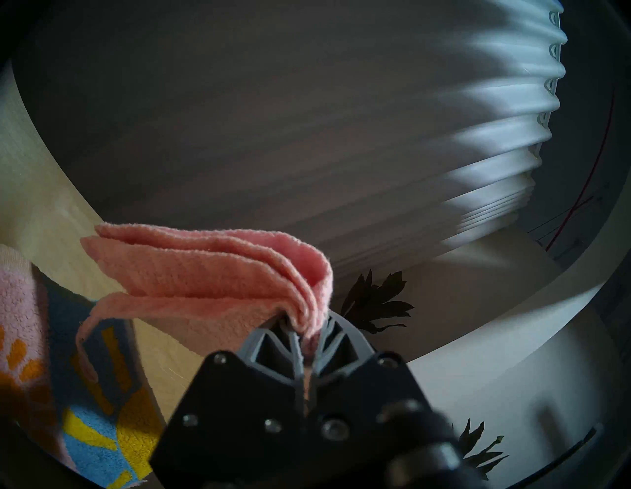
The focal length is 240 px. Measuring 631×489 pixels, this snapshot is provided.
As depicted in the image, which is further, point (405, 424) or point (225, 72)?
point (225, 72)

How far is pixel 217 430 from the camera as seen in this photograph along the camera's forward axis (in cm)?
5.1

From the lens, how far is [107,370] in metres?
0.167

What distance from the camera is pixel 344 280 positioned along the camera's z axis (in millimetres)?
1527

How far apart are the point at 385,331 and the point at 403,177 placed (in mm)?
915

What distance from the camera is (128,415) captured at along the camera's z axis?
155 millimetres

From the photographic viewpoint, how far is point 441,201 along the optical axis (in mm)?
1326

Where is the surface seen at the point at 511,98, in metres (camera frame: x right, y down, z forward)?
(1.028, -0.739, 1.000)

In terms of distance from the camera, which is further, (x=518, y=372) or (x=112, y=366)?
(x=518, y=372)

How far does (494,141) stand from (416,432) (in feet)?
5.277

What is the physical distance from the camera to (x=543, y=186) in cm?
159.6

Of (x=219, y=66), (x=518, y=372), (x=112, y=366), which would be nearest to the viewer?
(x=112, y=366)

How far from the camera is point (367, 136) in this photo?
0.915m

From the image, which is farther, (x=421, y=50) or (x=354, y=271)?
(x=354, y=271)

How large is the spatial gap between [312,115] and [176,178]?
0.512 meters

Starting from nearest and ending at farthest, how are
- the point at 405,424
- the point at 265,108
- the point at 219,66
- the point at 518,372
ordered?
the point at 405,424 < the point at 219,66 < the point at 265,108 < the point at 518,372

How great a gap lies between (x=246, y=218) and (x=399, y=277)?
851 millimetres

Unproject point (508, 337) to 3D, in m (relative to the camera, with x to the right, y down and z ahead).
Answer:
(0.830, 0.395, 0.872)

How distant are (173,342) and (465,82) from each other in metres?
1.319

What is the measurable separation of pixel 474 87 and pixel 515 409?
1751mm

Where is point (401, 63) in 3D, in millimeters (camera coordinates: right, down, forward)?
(317, -628, 755)

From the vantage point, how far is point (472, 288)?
1626 millimetres

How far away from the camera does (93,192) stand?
709 mm
